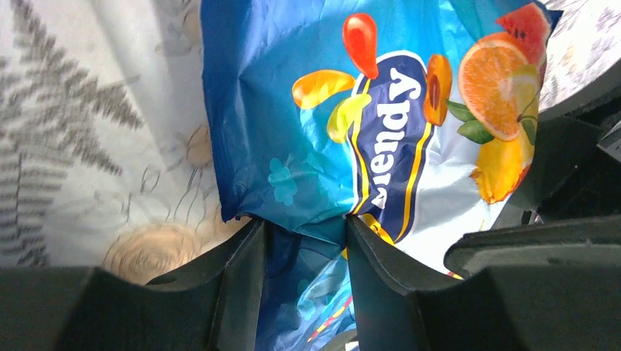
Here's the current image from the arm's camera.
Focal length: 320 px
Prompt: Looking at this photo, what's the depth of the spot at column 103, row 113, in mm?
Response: 103 millimetres

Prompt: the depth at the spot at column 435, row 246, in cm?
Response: 14.6 centimetres

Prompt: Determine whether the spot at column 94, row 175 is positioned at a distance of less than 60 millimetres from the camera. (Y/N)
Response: N

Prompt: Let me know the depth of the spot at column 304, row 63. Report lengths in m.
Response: 0.102 metres

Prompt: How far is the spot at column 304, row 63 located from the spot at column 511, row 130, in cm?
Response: 10.0 centimetres

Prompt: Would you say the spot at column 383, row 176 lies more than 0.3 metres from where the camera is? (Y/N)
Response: N

